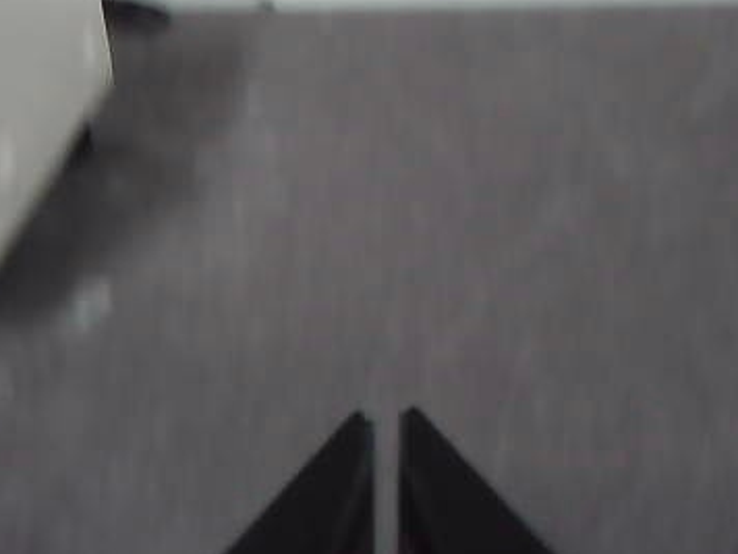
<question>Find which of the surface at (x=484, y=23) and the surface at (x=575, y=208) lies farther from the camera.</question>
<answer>surface at (x=484, y=23)</answer>
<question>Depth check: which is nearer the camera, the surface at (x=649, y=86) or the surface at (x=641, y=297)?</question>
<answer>surface at (x=641, y=297)</answer>
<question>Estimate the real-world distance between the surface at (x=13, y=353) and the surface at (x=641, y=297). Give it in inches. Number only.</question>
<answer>9.4</answer>
